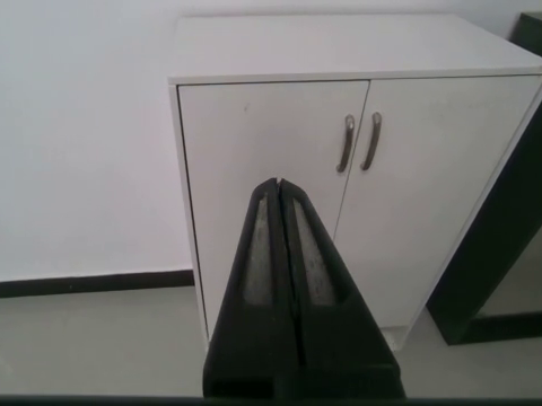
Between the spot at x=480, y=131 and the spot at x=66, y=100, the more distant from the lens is the spot at x=66, y=100.
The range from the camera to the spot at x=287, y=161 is 486mm.
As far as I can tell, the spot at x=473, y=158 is 538mm from the camera.
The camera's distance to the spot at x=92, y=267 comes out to 921mm.
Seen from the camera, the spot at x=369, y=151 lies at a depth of 494mm.
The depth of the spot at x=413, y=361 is 926mm.
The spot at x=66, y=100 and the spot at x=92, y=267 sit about 461mm from each other.
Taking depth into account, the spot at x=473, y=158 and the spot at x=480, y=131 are 46mm apart.
